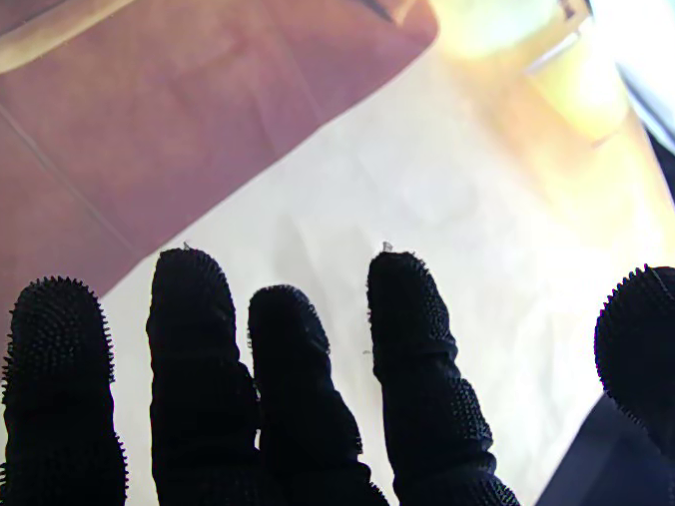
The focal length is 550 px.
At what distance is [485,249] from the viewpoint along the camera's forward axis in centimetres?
98.3

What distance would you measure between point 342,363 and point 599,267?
23.94 inches

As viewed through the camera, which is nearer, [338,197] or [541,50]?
[338,197]

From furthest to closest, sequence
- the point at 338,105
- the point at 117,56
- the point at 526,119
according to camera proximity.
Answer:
the point at 526,119 > the point at 338,105 > the point at 117,56

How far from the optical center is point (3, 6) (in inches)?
26.19

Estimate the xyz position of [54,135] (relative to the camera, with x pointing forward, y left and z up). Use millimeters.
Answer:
(717, 354, 146)

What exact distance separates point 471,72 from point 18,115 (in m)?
0.717

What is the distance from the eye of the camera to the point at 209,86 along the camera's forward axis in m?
0.789

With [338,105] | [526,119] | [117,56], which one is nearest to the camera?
[117,56]

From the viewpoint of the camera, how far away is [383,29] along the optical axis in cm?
90.9

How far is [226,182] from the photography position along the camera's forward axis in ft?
2.682

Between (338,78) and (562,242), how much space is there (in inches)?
21.56

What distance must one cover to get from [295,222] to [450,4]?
0.486 m

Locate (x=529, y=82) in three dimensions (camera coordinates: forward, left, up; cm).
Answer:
(106.6, -37.5, 33.1)

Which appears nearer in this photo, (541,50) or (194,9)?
(194,9)

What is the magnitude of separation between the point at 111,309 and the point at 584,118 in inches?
38.45

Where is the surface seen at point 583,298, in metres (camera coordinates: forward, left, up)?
(1.079, -0.501, -0.094)

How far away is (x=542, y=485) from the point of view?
38.98 inches

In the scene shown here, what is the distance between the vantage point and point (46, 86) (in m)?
0.706

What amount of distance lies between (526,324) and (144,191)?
2.283 feet

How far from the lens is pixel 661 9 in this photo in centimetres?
119.0

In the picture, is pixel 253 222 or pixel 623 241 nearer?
pixel 253 222

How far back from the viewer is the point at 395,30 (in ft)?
3.022
